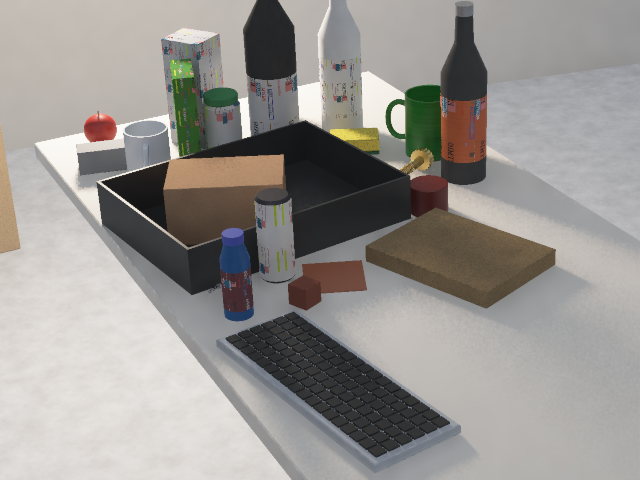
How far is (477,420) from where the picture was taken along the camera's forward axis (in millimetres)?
1670

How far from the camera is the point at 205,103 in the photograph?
2353mm

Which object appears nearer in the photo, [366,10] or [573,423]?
[573,423]

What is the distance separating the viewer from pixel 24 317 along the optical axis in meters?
3.622

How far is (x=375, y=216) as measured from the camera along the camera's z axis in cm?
212.8

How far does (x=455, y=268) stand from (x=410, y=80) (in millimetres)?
3019

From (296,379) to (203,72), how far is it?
83.0 centimetres

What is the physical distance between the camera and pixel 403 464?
1598 millimetres

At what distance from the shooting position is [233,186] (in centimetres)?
207.3

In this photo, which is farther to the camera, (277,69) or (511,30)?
(511,30)

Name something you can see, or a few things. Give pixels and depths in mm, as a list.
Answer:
- box (217, 194): 2079 mm
- tile (337, 276): 2008 mm

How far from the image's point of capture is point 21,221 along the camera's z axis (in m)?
4.144

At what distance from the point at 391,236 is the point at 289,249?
0.173 meters

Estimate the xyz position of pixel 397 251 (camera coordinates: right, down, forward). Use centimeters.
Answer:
(11.5, 1.7, 201.6)

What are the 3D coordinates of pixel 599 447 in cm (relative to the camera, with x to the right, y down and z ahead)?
(33.1, 24.5, 161.0)

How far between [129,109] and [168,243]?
9.074 ft

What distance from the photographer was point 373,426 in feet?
5.379

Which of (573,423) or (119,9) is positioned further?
(119,9)
